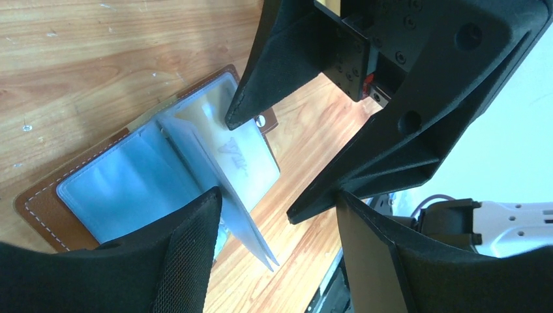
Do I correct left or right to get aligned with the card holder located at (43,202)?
left
